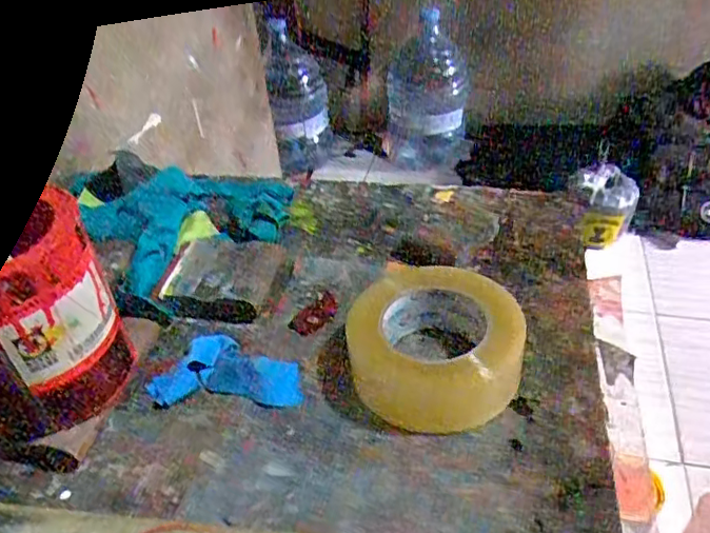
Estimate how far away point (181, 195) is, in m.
0.604
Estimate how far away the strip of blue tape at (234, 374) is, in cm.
49.0
